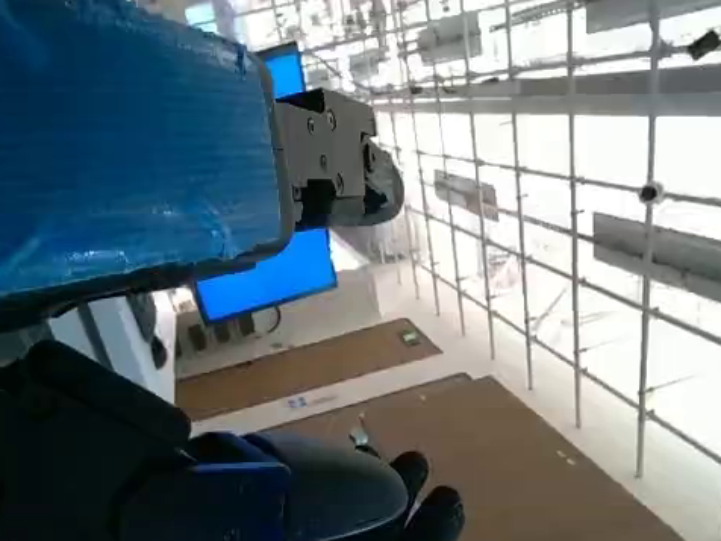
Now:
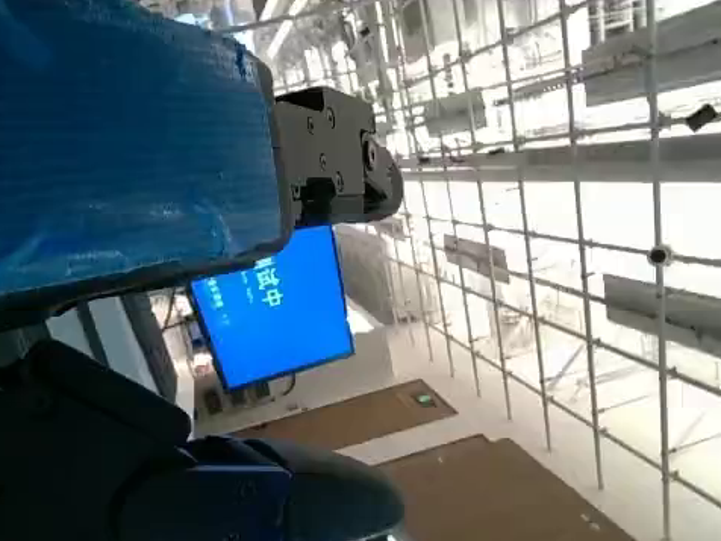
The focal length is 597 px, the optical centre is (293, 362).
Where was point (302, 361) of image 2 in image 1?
[285, 294]
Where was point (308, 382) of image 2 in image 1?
[293, 319]
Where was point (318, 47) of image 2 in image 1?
out of view
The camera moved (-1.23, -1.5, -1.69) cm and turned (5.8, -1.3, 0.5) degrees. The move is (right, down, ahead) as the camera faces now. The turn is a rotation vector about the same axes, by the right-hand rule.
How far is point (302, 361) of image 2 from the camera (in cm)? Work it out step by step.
Same point in image 1: (285, 294)
Lens distortion: small
Corrected for the turn = (285, 294) rotated by (-5.8, 1.3, -0.5) degrees = (298, 355)
Shift in y = 355 - 361 = -6 px, too small to triangulate
Depth: about 153.8 cm
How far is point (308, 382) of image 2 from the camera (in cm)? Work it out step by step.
Same point in image 1: (293, 319)
Lens distortion: small
Corrected for the turn = (293, 319) rotated by (-5.8, 1.3, -0.5) degrees = (306, 379)
Shift in y = 379 - 382 = -3 px, too small to triangulate
Depth: about 530.1 cm
